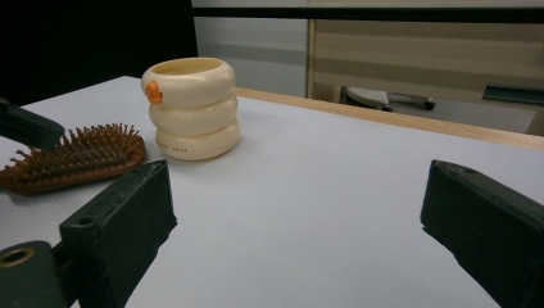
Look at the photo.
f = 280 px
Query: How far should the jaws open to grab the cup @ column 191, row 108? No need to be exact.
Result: For the cup @ column 191, row 108, the width is 9 cm.
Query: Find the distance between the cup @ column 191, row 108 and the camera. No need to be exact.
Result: Seen from the camera, the cup @ column 191, row 108 lies at a depth of 29 cm.
